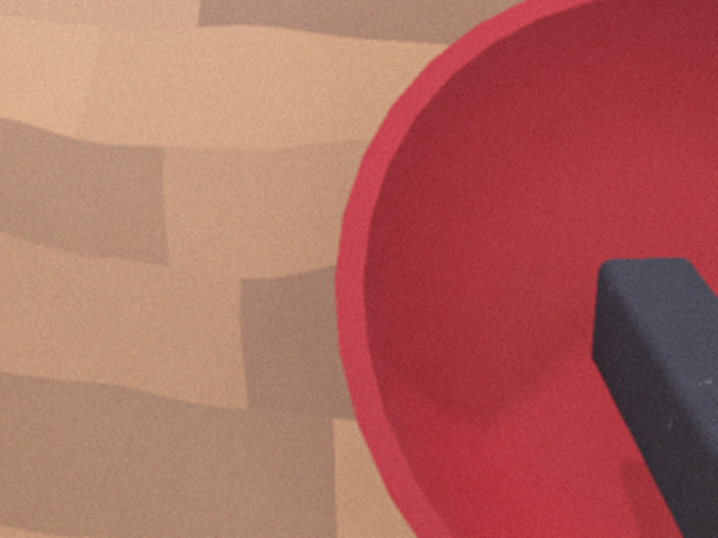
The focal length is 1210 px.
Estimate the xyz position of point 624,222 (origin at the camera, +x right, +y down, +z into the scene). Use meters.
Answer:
(0.032, -0.006, 0.152)

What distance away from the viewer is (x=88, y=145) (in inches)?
6.00

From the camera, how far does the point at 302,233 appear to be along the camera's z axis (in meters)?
0.151

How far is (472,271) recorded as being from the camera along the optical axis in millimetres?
146

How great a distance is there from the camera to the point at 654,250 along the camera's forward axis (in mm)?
151

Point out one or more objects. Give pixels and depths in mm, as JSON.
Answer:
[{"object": "bowl", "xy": [714, 166], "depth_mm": 156}]

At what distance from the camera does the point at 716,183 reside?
0.155m

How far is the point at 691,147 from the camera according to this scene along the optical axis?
0.156m

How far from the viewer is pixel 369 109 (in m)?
0.159

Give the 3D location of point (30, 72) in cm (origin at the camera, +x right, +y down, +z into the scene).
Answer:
(-4.3, -2.6, 15.6)

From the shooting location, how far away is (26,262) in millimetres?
145
